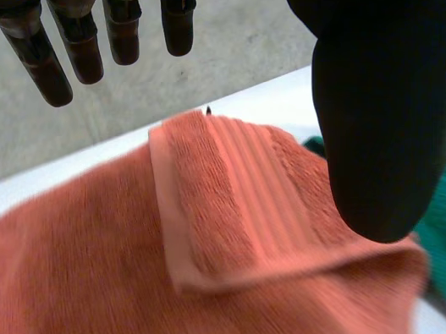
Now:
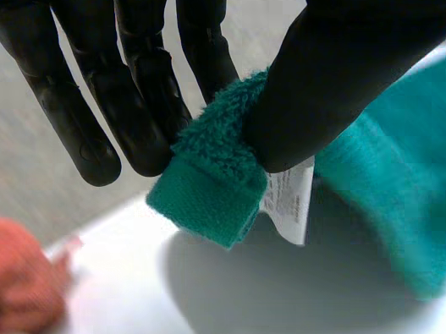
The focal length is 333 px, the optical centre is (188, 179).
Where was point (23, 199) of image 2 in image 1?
out of view
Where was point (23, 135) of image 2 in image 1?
out of view
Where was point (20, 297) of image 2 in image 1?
out of view
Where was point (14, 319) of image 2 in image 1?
out of view
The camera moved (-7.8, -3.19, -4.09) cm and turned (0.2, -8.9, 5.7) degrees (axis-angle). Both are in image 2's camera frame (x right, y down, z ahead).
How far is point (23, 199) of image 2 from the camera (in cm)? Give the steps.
Match in image 1: out of view, so can't triangulate
Depth ~ 57.5 cm
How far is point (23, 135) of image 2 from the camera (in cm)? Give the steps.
Match in image 1: out of view, so can't triangulate
Depth ~ 55.7 cm
